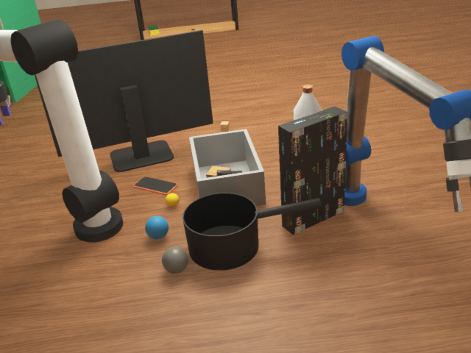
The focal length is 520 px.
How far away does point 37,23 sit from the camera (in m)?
2.708

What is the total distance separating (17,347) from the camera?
1187 mm

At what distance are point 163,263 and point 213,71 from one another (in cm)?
155.1

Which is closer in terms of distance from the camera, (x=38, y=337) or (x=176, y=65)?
(x=38, y=337)

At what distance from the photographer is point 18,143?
6.955ft

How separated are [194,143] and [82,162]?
467 mm

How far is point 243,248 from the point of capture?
52.86 inches

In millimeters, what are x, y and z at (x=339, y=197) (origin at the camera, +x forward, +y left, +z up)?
(1502, -301, -61)

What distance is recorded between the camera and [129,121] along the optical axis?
5.993 ft

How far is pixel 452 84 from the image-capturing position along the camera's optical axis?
7.510 ft

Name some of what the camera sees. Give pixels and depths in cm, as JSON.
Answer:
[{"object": "pot", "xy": [225, 221], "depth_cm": 151.2}, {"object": "ball", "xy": [175, 259], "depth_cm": 132.1}]

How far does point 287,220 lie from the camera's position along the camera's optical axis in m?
1.462

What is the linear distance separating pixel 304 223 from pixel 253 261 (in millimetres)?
195

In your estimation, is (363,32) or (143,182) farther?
(363,32)

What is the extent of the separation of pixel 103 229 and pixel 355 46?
33.66 inches

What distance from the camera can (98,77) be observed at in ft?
5.724

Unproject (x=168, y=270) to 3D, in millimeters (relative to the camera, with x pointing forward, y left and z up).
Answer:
(1332, 171, -241)

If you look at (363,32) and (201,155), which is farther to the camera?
(363,32)
